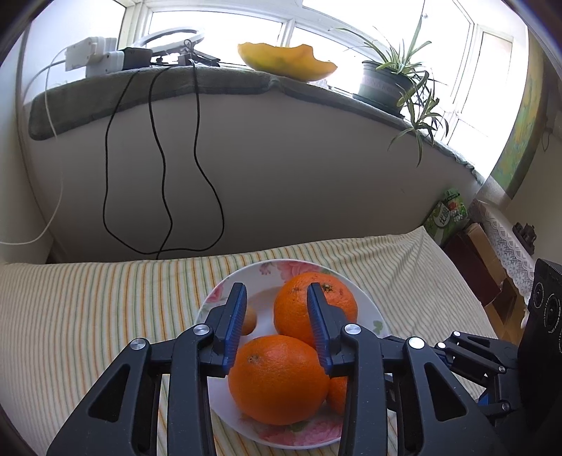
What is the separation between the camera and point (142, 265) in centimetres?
20.2

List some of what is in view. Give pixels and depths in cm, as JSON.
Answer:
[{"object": "potted plant", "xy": [386, 82], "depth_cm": 34.3}, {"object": "yellow peel", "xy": [288, 61], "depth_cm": 24.8}]

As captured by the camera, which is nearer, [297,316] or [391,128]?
[297,316]

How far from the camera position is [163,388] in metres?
0.124

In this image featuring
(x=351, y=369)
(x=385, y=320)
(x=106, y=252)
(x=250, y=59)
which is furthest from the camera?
(x=106, y=252)

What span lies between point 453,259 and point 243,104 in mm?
847

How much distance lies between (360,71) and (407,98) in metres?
0.221

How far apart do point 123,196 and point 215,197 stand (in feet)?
0.543

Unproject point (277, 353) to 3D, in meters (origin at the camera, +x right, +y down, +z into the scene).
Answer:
(0.001, 0.067, 0.107)

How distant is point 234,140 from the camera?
30.8cm

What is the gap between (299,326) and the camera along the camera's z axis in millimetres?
147

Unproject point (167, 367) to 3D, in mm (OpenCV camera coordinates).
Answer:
(-42, 51, 62)

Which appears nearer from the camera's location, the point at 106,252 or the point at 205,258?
the point at 205,258

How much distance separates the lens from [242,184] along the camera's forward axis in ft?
1.224

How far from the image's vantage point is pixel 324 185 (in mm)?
433

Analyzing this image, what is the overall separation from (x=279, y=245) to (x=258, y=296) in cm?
33.6

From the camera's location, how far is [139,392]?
0.042 meters

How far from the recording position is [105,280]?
171 millimetres
